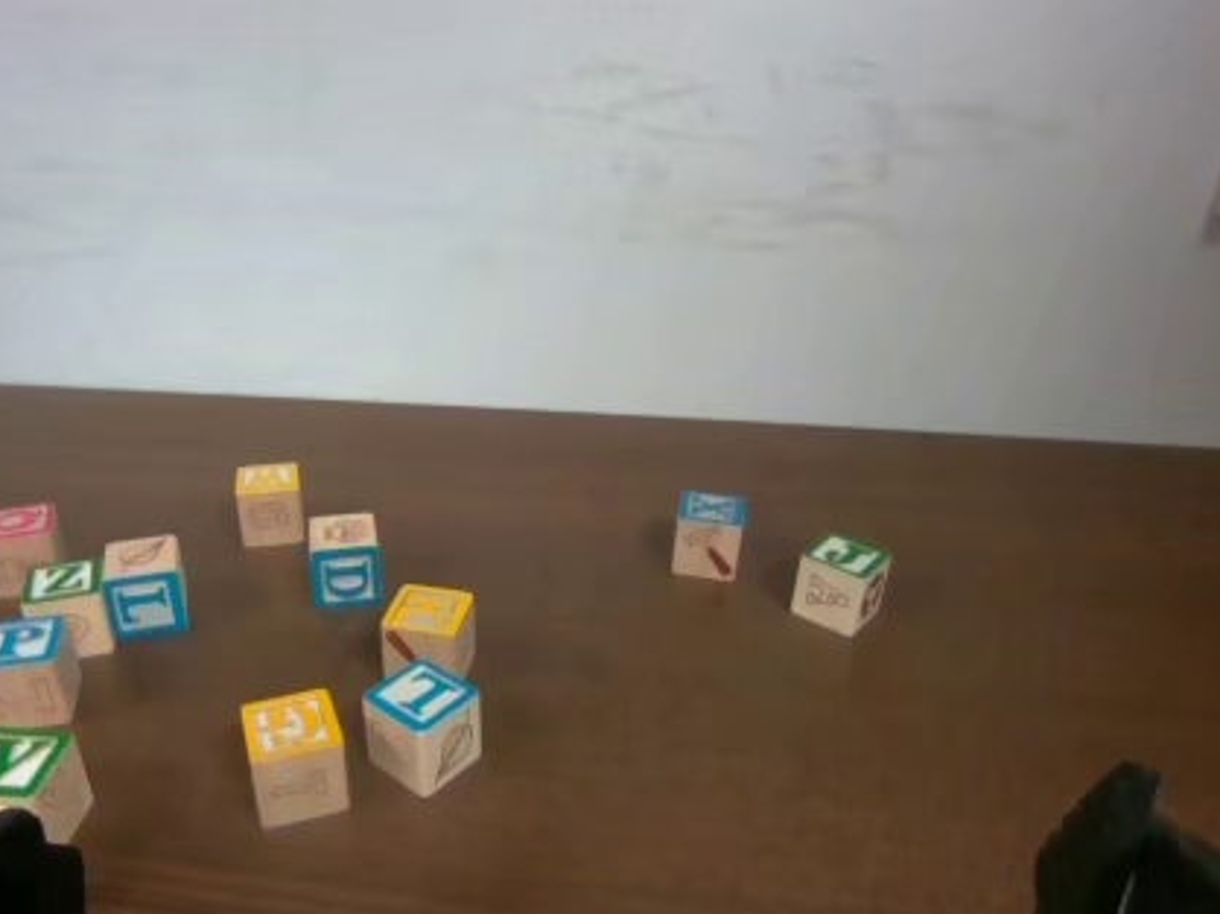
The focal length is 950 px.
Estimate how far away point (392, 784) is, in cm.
33.8
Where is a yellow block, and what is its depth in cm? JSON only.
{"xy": [287, 725], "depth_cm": 31.8}
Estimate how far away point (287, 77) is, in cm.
55.4
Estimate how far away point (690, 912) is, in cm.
29.3
